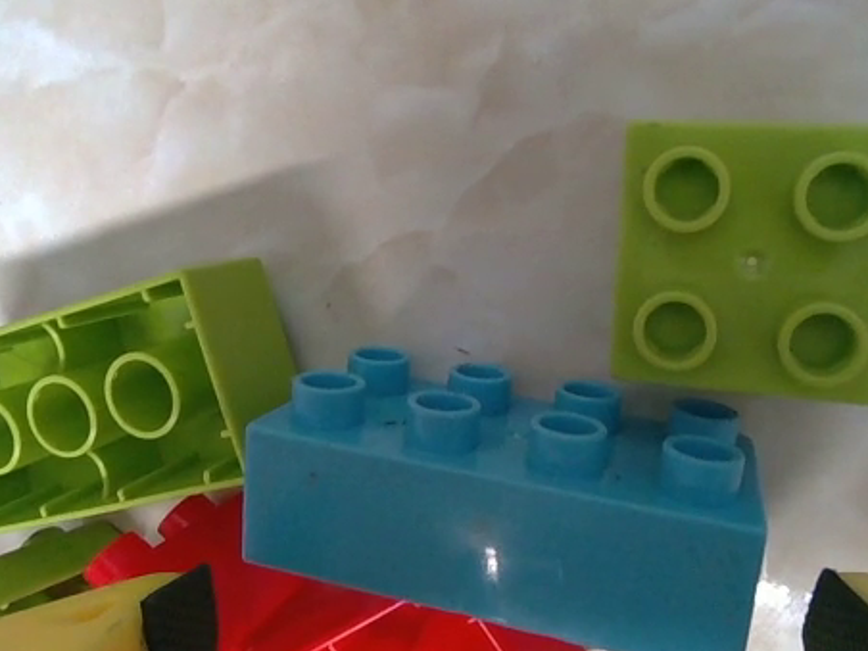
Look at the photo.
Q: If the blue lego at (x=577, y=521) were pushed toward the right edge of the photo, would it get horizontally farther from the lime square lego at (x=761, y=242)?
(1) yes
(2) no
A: 2
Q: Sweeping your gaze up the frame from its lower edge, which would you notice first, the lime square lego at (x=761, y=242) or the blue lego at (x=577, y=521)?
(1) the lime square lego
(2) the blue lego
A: 2
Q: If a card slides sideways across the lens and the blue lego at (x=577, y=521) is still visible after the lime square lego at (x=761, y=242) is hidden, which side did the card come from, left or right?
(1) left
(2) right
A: 2
